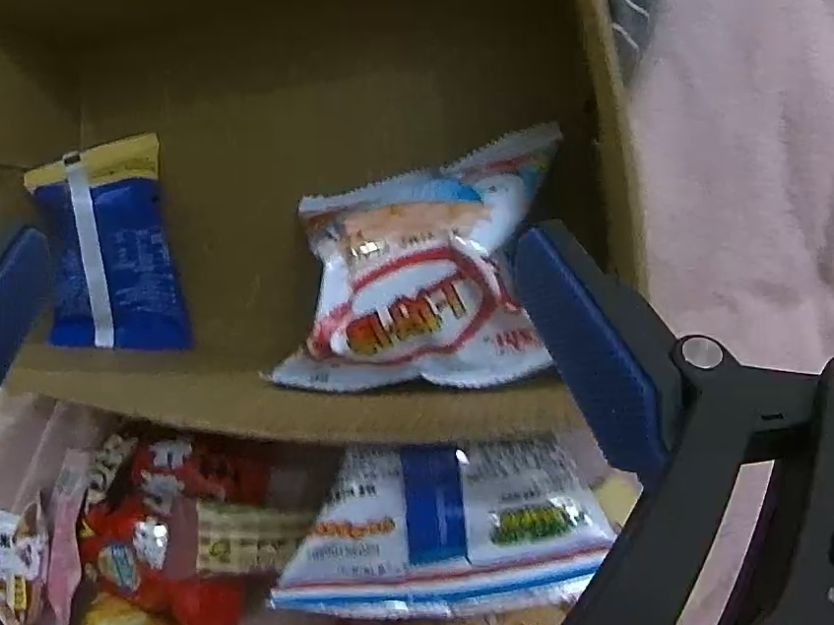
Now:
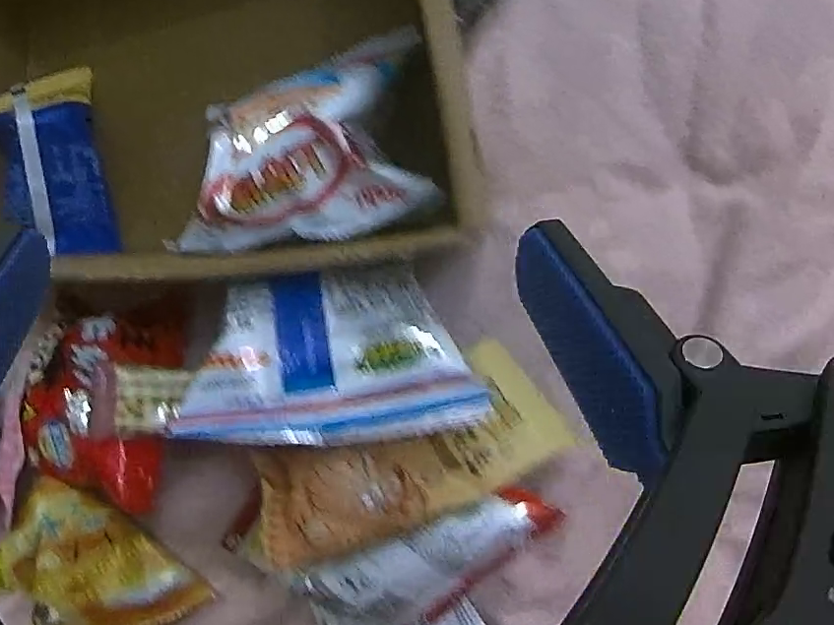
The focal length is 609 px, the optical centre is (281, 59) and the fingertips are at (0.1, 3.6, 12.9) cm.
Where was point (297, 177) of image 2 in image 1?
[432, 318]
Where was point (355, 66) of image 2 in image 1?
[493, 174]
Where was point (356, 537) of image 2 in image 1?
out of view
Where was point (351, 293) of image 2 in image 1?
[491, 456]
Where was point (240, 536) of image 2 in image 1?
out of view
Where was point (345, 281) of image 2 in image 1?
[486, 444]
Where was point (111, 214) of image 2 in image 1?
[181, 306]
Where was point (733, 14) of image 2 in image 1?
out of view
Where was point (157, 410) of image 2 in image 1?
[245, 554]
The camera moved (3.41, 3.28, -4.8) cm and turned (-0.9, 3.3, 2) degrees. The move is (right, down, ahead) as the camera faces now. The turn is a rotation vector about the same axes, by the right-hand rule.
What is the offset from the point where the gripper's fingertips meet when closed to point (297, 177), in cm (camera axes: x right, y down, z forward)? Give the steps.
In image 1: (432, 318)
Lens distortion: too large to triangulate
Estimated depth ≈ 22.6 cm
Right of the camera = (x - centre x) × depth / focal length = (297 - 281) × 22.6 / 609 = 0.6 cm
Down from the camera = (y - centre y) × depth / focal length = (177 - 59) × 22.6 / 609 = 4.4 cm
Offset = (right, down, depth) - fingertips = (0.6, 4.4, 22.6) - (0.1, 3.6, 12.9) = (0.5, 0.8, 9.7) cm
Between the fingers? no
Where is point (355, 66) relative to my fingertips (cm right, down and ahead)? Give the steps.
In image 1: (493, 174)
Lens distortion: too large to triangulate
Estimated depth ≈ 25.4 cm
Right of the camera = (x - centre x) × depth / focal length = (355 - 281) × 25.4 / 609 = 3.1 cm
Down from the camera = (y - centre y) × depth / focal length = (66 - 59) × 25.4 / 609 = 0.3 cm
Offset = (right, down, depth) - fingertips = (3.1, 0.3, 25.4) - (0.1, 3.6, 12.9) = (3.0, -3.3, 12.5) cm
Between the fingers? no
